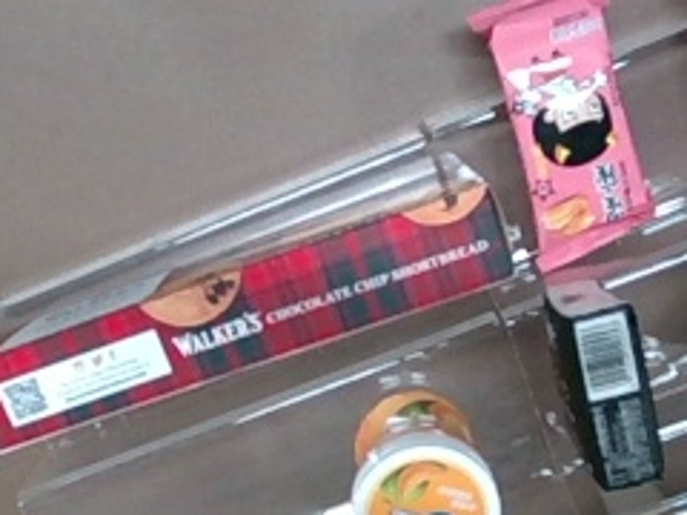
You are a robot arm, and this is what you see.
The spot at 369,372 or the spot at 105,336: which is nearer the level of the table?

the spot at 369,372

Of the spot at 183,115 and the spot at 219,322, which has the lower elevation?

the spot at 183,115

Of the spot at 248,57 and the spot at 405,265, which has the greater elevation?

the spot at 405,265

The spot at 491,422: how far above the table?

2.5 centimeters

